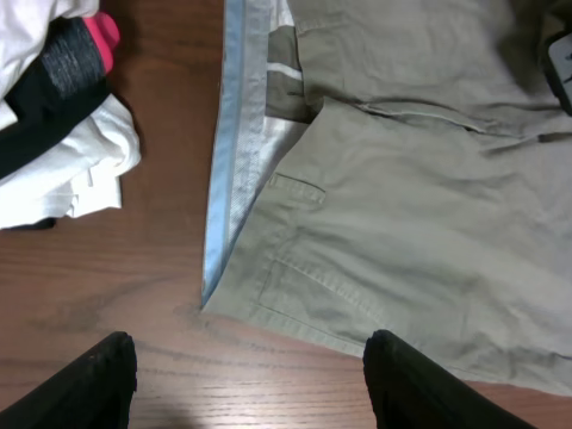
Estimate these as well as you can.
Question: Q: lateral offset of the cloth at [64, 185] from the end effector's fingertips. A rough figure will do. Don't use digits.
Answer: Six inches to the left

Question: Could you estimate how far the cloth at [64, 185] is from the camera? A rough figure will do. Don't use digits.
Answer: Eleven inches

